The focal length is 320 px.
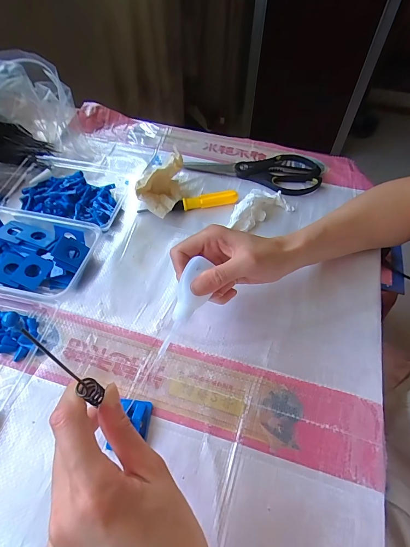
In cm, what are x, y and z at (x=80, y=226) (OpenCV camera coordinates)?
(-15.8, -5.9, 40.2)

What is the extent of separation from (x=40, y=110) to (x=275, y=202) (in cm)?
41.5

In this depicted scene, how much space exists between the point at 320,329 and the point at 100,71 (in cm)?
148.6

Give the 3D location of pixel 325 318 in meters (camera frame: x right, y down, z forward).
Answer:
(0.140, 0.052, 0.369)

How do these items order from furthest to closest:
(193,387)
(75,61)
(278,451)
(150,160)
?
(75,61) → (150,160) → (193,387) → (278,451)

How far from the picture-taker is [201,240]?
1.016 feet

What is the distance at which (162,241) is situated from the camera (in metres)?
0.438

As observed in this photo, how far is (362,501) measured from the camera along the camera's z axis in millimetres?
267

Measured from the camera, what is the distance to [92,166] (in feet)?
1.575

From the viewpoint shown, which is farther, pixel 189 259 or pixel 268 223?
pixel 268 223

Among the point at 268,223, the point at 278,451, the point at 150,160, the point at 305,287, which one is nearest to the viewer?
the point at 278,451

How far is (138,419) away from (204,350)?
0.309 ft

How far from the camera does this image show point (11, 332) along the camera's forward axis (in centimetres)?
34.9

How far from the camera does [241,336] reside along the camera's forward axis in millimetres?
355

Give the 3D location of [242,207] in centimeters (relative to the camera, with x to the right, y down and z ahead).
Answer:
(5.2, -8.9, 43.0)

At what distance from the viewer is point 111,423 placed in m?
0.199

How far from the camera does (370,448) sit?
28.9 centimetres

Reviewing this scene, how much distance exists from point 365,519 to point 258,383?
134 millimetres

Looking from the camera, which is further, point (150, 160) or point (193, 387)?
point (150, 160)

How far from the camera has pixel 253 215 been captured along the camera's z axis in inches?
17.56

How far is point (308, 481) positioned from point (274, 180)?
0.399 meters

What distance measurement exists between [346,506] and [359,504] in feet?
0.038
